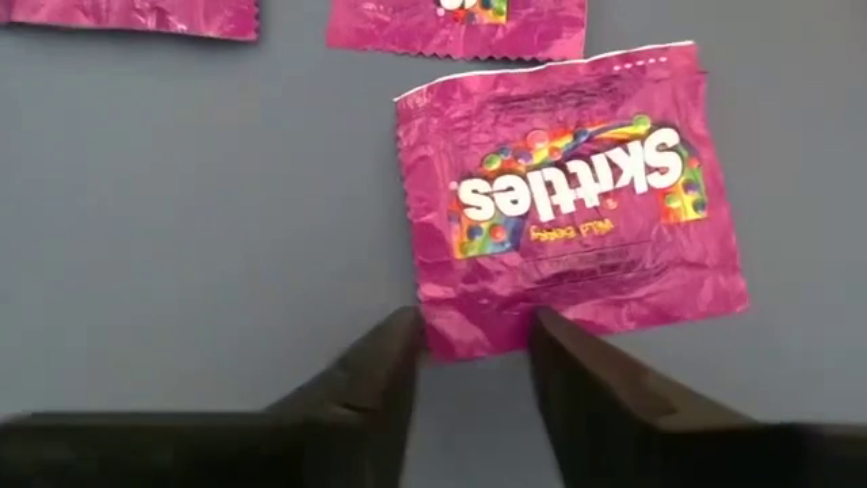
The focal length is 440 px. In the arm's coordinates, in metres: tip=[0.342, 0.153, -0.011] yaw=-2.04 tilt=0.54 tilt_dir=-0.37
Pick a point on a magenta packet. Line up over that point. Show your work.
Magenta packet: pixel (477, 326)
Going straight down, the gripper lands at: (479, 320)
Error right in the image ≈ 0.000 m
Error up in the image ≈ -0.001 m
Image right, in the arm's axes = (cos(yaw), sin(yaw)) = (cos(-2.04), sin(-2.04)) = (-0.452, -0.892)
Image up, in the arm's axes = (-sin(yaw), cos(yaw)) = (0.892, -0.452)
Move = error right × image right + error up × image up = 0.000 × (-0.452, -0.892) + (-0.001) × (0.892, -0.452) = (-0.001, 0.000) m
Target = tip + move = (0.342, 0.153) + (-0.001, 0.000) = (0.341, 0.153) m
Distance to move = √((-0.001)² + 0.000²) = 0.001 m
Lined up before the move (within 0.02 m)? 0.001 < 0.02, so yes
